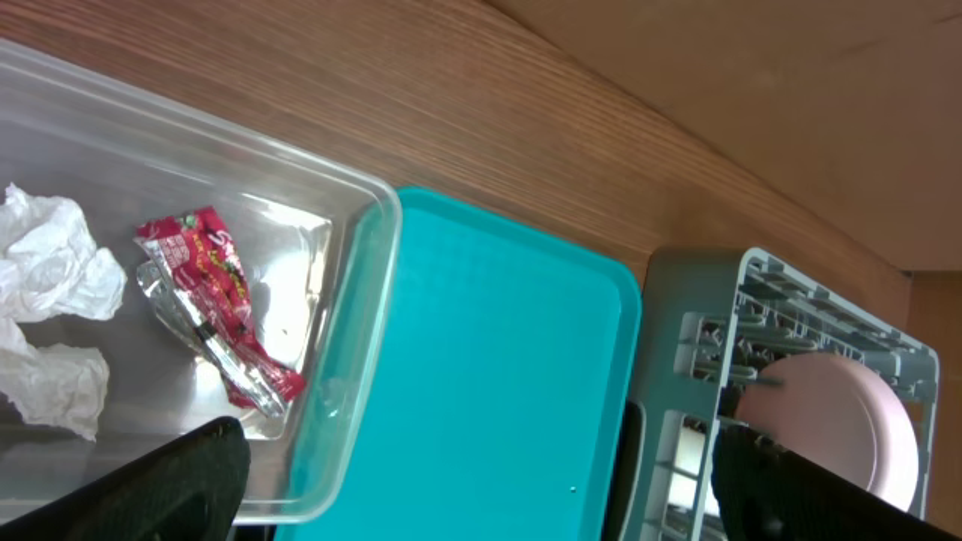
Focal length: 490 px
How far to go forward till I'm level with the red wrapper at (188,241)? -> 19.3cm
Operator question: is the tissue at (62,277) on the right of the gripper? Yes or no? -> no
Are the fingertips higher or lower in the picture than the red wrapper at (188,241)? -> lower
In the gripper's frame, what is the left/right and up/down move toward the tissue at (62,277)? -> left 22.8cm and down 4.6cm
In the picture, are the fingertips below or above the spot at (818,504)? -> above
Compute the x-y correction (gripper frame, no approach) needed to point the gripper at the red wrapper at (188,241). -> left 17.3cm and down 3.8cm
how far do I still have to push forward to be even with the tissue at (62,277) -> 16.3cm
